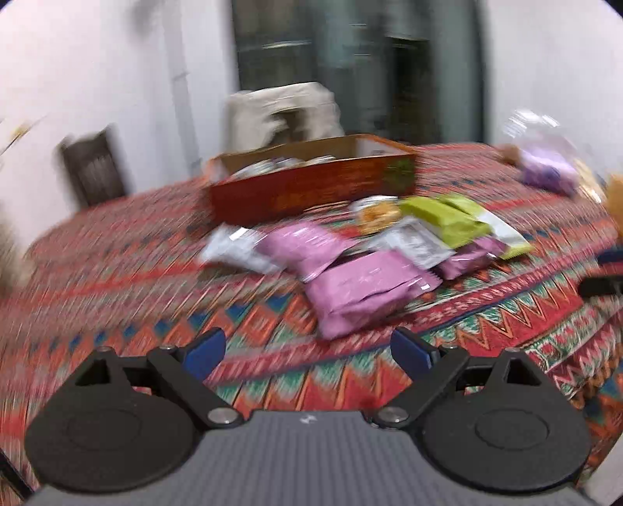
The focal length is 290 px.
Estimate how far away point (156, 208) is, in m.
0.518
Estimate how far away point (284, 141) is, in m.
1.285
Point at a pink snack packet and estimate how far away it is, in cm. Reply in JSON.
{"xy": [358, 292], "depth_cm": 21.6}
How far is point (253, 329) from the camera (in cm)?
22.3
